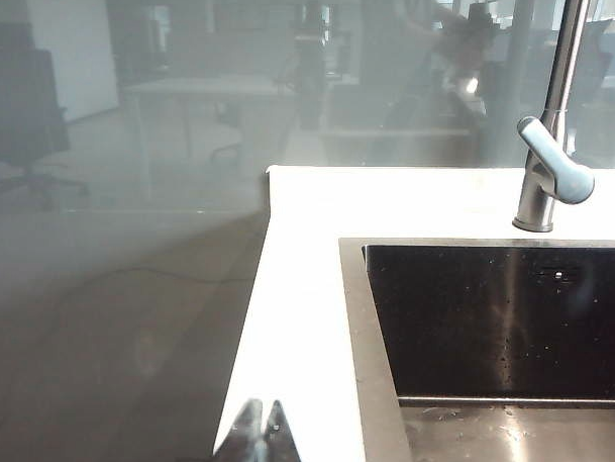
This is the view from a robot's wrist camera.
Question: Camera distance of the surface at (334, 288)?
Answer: 16.8 inches

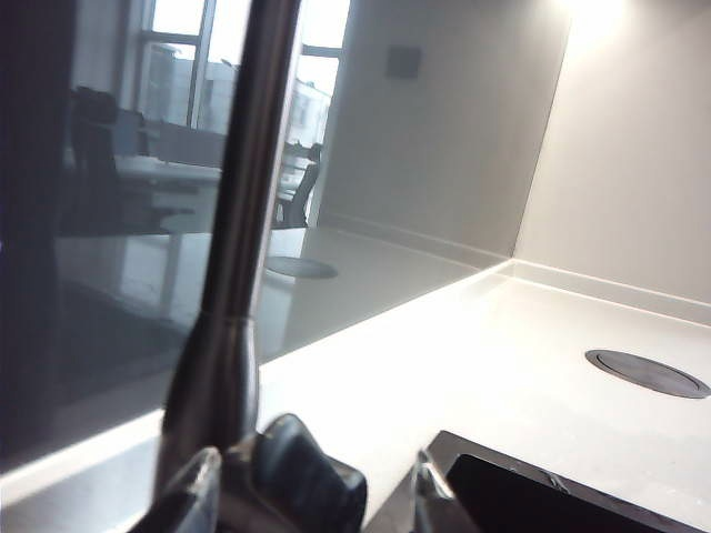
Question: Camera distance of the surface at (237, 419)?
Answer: 8.5 inches

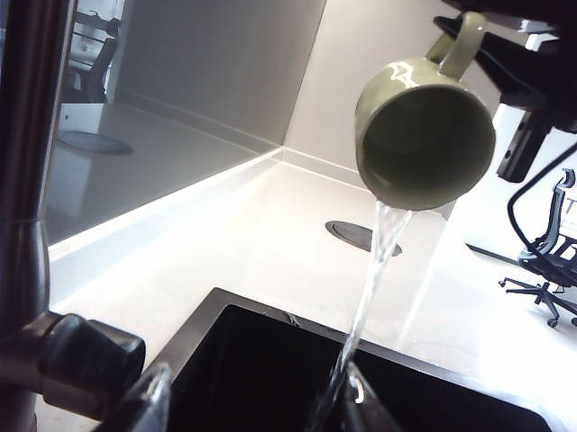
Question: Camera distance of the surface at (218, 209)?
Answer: 30.2 inches

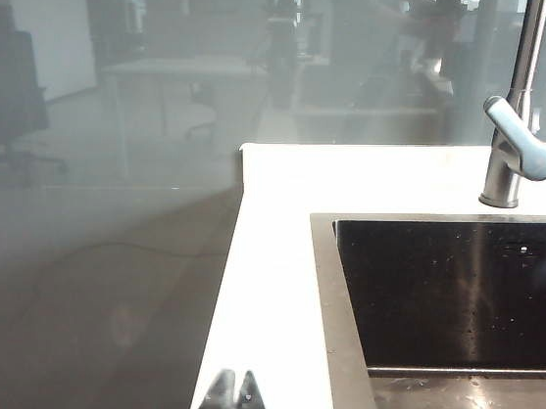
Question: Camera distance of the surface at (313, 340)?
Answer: 12.4 inches

